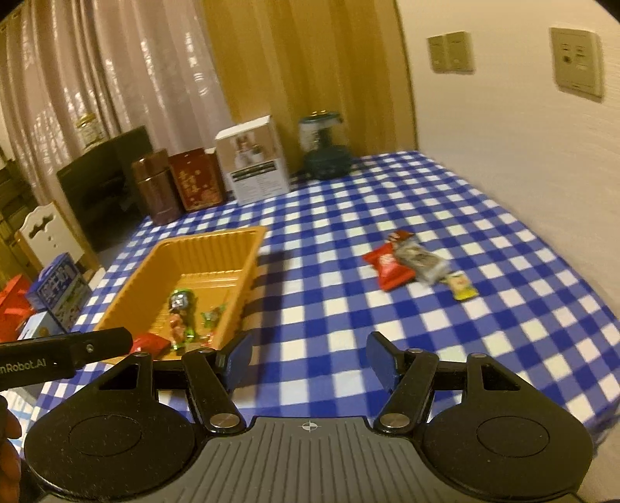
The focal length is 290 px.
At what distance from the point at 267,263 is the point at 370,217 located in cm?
20.5

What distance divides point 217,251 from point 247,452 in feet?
1.48

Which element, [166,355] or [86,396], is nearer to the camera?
[86,396]

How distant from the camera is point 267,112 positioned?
693 millimetres

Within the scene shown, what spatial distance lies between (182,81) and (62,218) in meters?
1.02

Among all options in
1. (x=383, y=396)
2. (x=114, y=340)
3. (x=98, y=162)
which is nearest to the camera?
(x=114, y=340)

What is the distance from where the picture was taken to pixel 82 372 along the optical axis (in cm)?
33.2

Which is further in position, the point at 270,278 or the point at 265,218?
the point at 265,218

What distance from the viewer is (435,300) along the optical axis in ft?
1.08

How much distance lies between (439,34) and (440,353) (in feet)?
2.11

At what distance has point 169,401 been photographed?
0.26m

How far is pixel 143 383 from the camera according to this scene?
0.07 meters

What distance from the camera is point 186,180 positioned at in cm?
68.2

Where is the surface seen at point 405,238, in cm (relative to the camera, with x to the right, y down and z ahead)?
(14.1, -4.2, 40.8)

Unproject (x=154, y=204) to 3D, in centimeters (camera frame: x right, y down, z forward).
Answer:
(-41.6, -16.9, 68.9)

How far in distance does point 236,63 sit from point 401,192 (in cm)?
53.6

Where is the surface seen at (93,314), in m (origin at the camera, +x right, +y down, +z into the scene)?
(-0.424, 0.092, 0.452)

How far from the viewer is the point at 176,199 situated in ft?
2.35

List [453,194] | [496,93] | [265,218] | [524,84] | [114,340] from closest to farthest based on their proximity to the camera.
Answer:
[114,340]
[524,84]
[496,93]
[453,194]
[265,218]

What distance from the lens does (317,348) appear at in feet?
1.03

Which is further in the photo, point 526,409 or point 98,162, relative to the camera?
point 98,162

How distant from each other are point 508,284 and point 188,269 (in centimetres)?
51.0

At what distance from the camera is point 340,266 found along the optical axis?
0.43 metres
